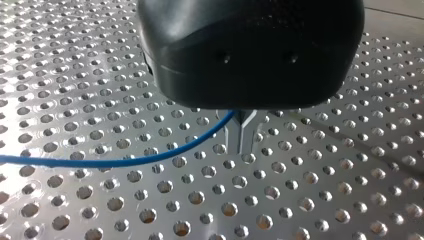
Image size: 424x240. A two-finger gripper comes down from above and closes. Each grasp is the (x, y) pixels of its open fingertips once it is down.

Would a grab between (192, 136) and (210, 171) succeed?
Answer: Yes

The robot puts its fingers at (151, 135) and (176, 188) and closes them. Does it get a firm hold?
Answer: Yes

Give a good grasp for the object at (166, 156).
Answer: [[161, 133], [165, 191]]

